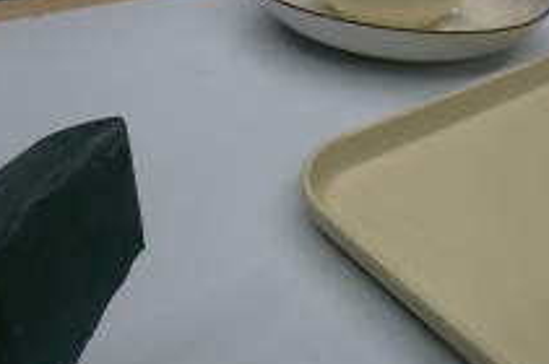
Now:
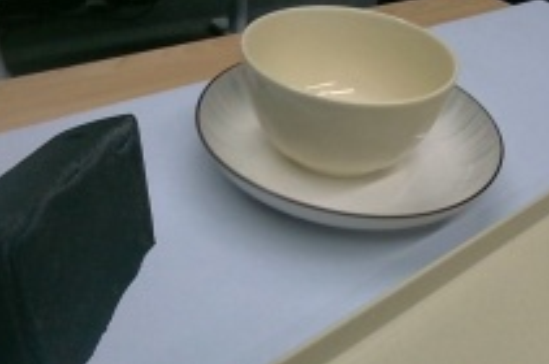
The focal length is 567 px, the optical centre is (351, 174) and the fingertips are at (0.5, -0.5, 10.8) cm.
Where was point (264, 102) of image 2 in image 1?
out of view
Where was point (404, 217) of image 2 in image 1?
[457, 33]
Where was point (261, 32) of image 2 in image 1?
out of view
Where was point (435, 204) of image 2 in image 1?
[489, 26]
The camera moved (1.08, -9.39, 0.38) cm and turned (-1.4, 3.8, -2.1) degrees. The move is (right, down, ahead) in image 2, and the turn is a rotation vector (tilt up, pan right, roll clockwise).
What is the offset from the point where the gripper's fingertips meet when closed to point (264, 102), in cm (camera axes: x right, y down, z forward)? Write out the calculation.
Same point in image 1: out of view, so can't triangulate
Estimated depth ≈ 29.1 cm
Right of the camera = (x - centre x) * depth / focal length = (264 - 351) * 29.1 / 567 = -4.5 cm
Down from the camera = (y - centre y) * depth / focal length = (102 - 174) * 29.1 / 567 = -3.7 cm
From the fingertips = (right, down, depth) - fingertips = (-4.5, -3.7, 29.1) - (0.5, -0.5, 10.8) = (-5.0, -3.2, 18.3) cm
Between the fingers? no
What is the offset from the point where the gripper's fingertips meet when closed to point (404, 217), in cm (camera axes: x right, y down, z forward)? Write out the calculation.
Same point in image 1: (457, 33)
Lens distortion: small
Corrected for the turn = (457, 33) rotated by (1.4, -3.8, 2.1) degrees = (424, 23)
Disparity in y = 23 - 217 = -194 px
Pixels from centre = 23 - 174 = -151 px
Depth = (focal length * move down - pixels from centre * move ahead) / disparity = (567 * (-9.39) - (-151) * 0.38) / (-194) = (-5324.13 - (-57.38)) / (-194) = -5266.75 / (-194) = 27.1 cm
Right of the camera = (x - centre x) * depth / focal length = (404 - 351) * 27.1 / 567 = 2.5 cm
Down from the camera = (y - centre y) * depth / focal length = (217 - 174) * 27.1 / 567 = 2.1 cm
From the fingertips = (right, down, depth) - fingertips = (2.5, 2.1, 27.1) - (0.5, -0.5, 10.8) = (2.0, 2.6, 16.3) cm
Between the fingers? no
